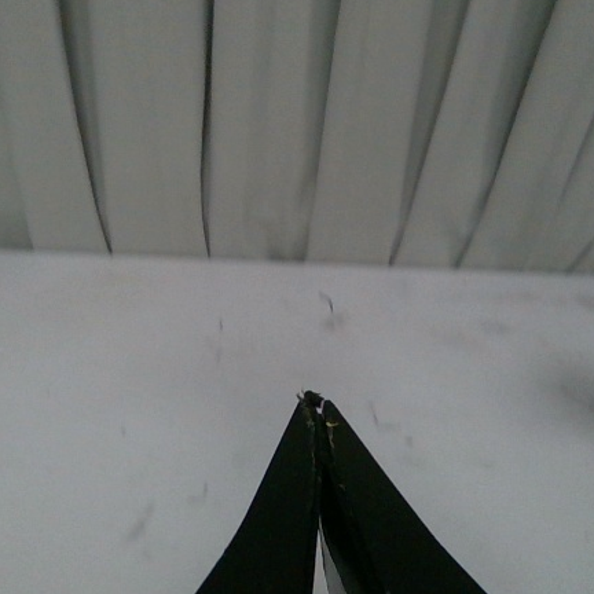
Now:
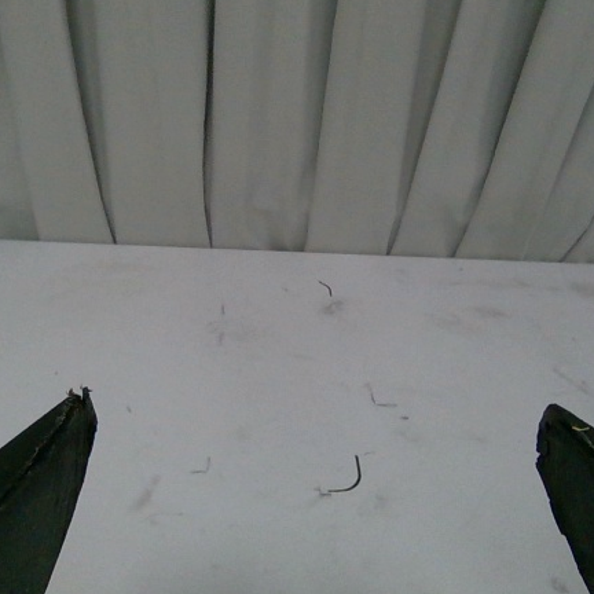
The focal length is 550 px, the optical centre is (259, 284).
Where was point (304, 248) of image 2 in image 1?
[305, 259]
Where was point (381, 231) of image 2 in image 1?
[383, 242]
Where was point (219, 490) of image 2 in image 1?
[216, 519]
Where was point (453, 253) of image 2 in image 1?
[456, 265]
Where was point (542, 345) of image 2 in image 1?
[549, 362]
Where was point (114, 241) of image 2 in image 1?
[110, 251]
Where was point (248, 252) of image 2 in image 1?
[246, 263]
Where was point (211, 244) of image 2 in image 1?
[208, 254]
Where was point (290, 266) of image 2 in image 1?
[290, 278]
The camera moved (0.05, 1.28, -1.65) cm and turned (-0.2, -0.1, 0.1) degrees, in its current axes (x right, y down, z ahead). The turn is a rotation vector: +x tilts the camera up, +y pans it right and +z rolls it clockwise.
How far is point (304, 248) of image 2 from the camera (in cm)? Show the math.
Match in image 1: (305, 259)
Lens distortion: small
Corrected for the turn = (305, 259) rotated by (0.2, 0.1, -0.1) degrees = (306, 257)
Disparity in y = 257 - 248 = 9 px, too small to triangulate
Depth by eye ≈ 69.8 cm
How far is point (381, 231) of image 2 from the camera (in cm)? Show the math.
Match in image 1: (383, 242)
Lens distortion: small
Corrected for the turn = (383, 242) rotated by (0.2, 0.1, -0.1) degrees = (384, 240)
Disparity in y = 240 - 231 = 9 px, too small to triangulate
Depth by eye ≈ 67.4 cm
